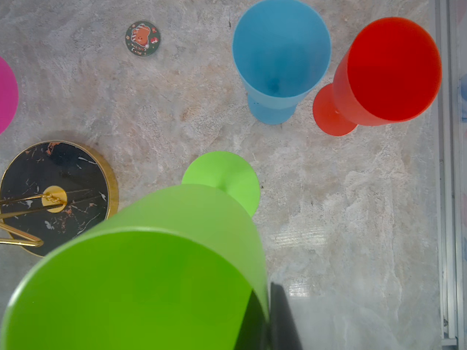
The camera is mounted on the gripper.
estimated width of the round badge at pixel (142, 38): 5 centimeters.
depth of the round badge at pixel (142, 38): 37 centimeters.
